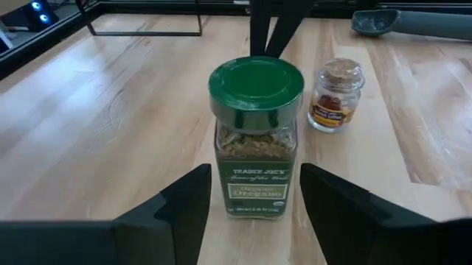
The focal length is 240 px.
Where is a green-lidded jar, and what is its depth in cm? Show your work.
Pixel: (256, 82)
Opposite edges: (214, 137), (296, 137)
Size in pixels = 296 - 214 = 82 px
Physical size ≈ 4.0 cm
Distance = focal length · physical size / size in pixels = 240 · 4.0 / 82 = 11.7 cm
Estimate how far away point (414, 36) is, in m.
0.357
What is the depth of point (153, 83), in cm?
30.9
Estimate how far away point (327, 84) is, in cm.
20.5
